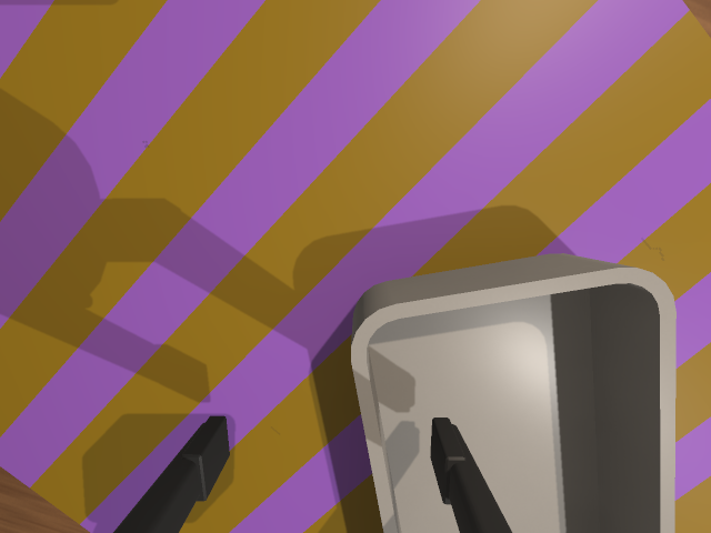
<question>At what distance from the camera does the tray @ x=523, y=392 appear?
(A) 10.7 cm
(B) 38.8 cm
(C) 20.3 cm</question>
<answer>A</answer>
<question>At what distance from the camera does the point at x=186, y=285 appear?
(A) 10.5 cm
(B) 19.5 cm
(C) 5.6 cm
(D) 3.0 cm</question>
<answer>A</answer>
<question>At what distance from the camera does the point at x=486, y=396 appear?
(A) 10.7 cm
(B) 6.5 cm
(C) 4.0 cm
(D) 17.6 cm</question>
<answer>A</answer>
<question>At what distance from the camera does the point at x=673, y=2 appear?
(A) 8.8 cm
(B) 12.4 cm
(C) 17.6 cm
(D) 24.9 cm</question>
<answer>A</answer>
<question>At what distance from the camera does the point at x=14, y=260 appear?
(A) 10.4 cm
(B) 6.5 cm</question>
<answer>A</answer>
